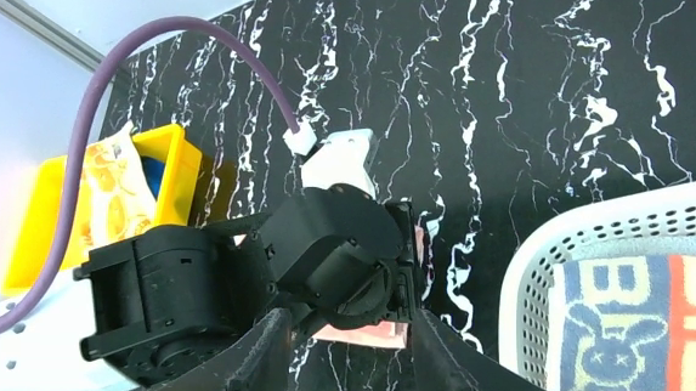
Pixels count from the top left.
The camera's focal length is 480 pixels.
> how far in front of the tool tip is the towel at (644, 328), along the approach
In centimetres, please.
About 7.7 centimetres.
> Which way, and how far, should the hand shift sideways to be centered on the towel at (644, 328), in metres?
0.184 metres to the right, approximately.
